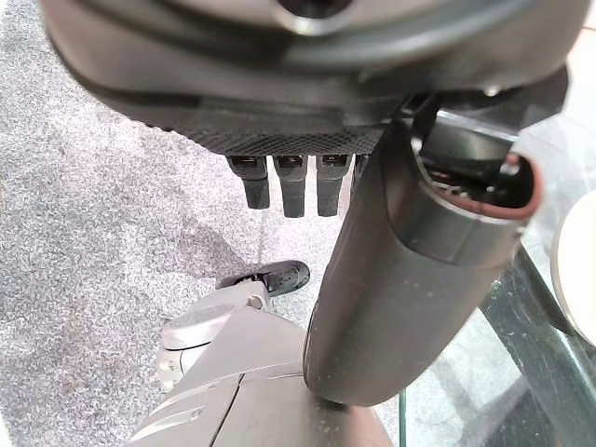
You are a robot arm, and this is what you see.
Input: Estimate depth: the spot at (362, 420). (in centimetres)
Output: 9.7 cm.
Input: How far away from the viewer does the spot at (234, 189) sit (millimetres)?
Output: 581 mm.
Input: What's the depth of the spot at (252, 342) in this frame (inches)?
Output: 7.5 in.
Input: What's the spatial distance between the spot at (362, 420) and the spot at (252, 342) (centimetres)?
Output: 10.9 cm.
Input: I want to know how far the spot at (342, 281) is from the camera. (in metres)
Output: 0.072 m.
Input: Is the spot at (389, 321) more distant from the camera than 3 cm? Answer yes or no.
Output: Yes.
